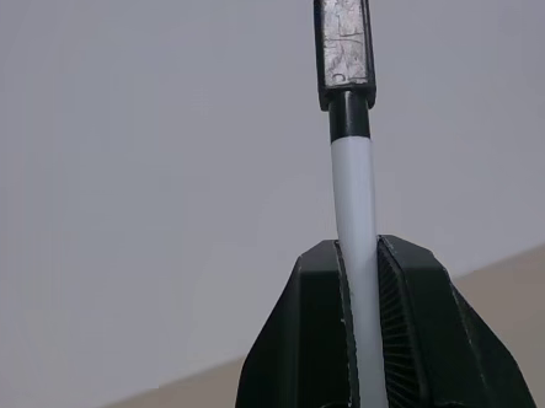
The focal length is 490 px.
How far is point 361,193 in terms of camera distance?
3.76 inches

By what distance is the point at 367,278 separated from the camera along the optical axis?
0.09m

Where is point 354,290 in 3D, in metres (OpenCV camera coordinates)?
(0.016, 0.016, 0.090)

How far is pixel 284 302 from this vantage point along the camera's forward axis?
72mm

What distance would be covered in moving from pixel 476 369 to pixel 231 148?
1.629ft

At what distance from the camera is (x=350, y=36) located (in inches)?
4.00

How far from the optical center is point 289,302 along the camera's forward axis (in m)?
0.07

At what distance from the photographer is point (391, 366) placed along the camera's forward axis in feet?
0.24

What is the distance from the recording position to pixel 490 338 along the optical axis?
0.06m

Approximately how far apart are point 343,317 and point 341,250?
28 mm

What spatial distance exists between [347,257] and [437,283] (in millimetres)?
24

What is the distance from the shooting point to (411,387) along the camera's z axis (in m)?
0.06

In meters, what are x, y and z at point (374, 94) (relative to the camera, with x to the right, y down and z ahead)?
(0.022, -0.023, 0.101)

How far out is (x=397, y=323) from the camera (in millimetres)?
71

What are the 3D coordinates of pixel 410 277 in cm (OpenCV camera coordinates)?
(2.1, 1.1, 7.2)
